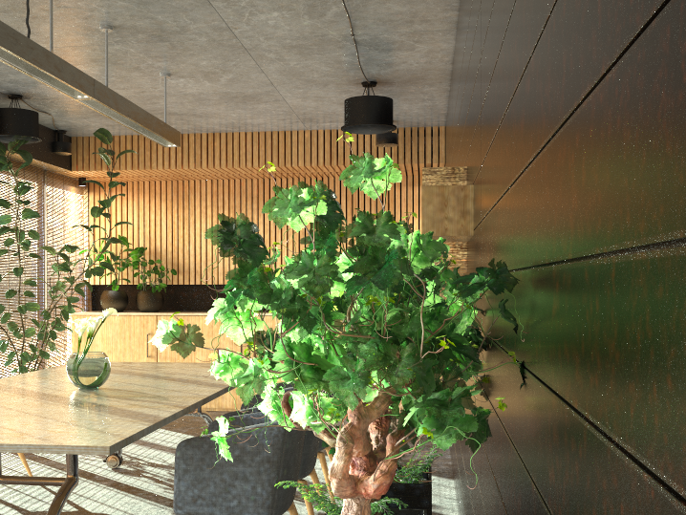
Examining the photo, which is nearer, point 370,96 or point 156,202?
point 370,96

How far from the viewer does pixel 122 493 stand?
21.3 ft

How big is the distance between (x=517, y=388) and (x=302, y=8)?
4.30m

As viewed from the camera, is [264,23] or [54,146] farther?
[54,146]

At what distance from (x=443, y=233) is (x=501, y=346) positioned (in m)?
1.57

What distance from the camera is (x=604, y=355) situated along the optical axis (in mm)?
1049

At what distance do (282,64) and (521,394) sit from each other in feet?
18.7

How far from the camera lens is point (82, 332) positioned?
558cm

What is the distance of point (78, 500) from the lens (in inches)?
247

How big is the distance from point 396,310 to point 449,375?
22 centimetres

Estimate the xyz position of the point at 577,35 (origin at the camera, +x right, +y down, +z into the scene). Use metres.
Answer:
(0.34, -0.32, 1.25)

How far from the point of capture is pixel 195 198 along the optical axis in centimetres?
1175

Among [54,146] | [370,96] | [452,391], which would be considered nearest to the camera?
[452,391]

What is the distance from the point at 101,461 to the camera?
7.65 meters

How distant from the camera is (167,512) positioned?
5.94 m

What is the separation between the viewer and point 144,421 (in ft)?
13.9

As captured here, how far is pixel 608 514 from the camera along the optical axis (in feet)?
3.34

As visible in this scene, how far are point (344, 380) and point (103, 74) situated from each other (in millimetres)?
6407

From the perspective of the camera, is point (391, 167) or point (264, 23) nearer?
point (391, 167)

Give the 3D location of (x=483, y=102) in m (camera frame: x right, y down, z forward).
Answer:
(0.54, -0.59, 3.30)

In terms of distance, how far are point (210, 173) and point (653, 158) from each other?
10301 millimetres

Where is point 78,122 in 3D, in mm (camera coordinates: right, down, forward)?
(-3029, -1544, 9670)

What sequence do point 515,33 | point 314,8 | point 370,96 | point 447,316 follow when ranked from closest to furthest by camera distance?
point 515,33
point 447,316
point 314,8
point 370,96
